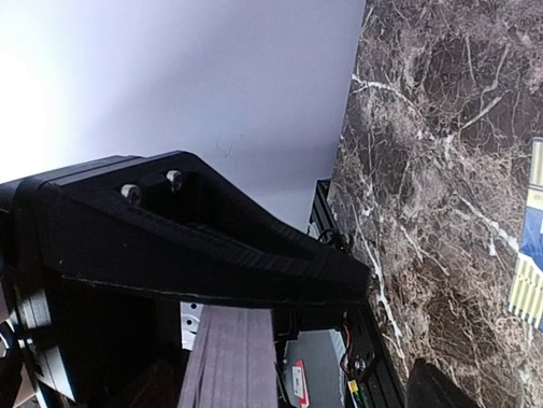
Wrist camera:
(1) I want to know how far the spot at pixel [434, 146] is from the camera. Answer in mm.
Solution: Looks like 267 millimetres.
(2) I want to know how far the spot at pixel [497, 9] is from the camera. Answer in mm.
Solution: Looks like 180 millimetres.
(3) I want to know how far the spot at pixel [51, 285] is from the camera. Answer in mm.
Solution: Looks like 82 millimetres.
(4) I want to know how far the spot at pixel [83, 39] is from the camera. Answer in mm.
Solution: Looks like 410 millimetres.
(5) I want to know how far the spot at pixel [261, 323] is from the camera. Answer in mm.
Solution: Looks like 77 millimetres.
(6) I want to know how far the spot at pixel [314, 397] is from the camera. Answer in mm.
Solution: Looks like 559 millimetres.
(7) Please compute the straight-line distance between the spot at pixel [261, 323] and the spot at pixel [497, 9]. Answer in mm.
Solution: ~231 millimetres
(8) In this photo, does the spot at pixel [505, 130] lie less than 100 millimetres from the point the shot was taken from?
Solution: no
